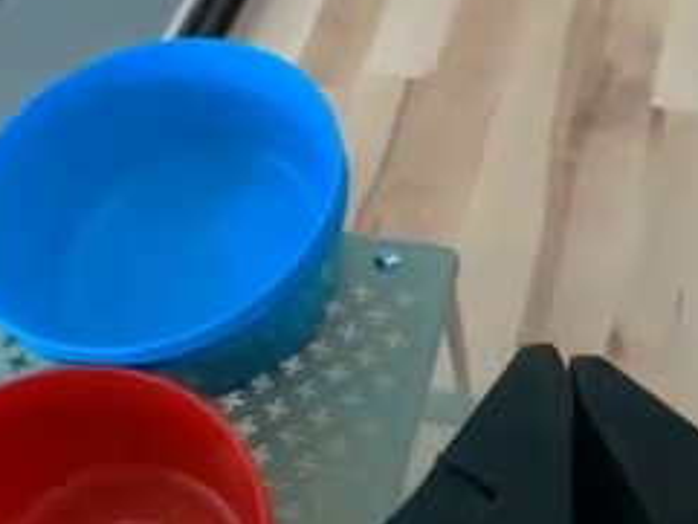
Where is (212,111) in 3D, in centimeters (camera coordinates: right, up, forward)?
(-4.7, 5.4, 34.1)

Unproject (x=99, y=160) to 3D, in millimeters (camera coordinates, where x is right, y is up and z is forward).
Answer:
(-86, 36, 346)

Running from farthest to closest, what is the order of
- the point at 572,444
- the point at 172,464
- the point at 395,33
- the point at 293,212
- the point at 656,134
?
the point at 395,33
the point at 656,134
the point at 293,212
the point at 172,464
the point at 572,444

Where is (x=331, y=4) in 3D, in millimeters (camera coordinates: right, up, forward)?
(-10, 171, 623)

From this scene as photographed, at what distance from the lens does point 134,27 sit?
6.441ft

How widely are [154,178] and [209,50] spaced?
0.168ft

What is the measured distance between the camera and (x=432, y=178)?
1.746 ft

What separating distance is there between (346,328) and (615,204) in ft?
0.737

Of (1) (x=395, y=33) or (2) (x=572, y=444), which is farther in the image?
(1) (x=395, y=33)

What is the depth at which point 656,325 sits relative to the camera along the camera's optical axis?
17.96 inches

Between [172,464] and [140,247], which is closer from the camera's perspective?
[172,464]

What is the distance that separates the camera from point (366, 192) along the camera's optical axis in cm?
53.6

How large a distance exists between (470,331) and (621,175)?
0.126 metres

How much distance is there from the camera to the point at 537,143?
530mm

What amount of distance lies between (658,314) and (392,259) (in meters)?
0.181

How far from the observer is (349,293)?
0.343 meters

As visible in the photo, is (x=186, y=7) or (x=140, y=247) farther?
(x=186, y=7)

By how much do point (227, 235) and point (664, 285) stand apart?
0.243 metres

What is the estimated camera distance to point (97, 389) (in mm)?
271

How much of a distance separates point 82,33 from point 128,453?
72.41 inches

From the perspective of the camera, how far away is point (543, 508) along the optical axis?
68 mm

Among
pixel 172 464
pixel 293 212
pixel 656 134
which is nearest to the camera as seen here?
pixel 172 464

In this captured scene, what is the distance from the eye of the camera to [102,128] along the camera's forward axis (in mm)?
344
